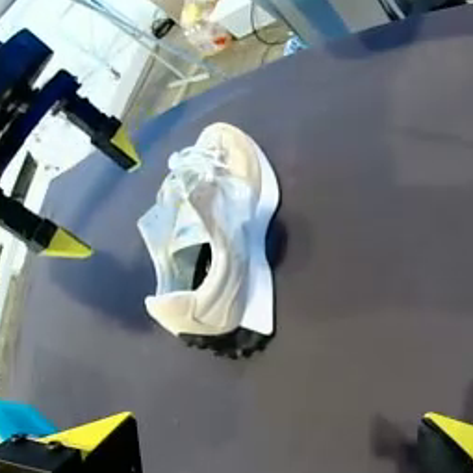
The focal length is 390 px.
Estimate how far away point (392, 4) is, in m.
0.733
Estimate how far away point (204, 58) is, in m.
2.393
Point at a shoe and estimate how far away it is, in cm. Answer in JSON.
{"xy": [203, 230], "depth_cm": 37.6}
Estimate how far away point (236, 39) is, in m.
2.230
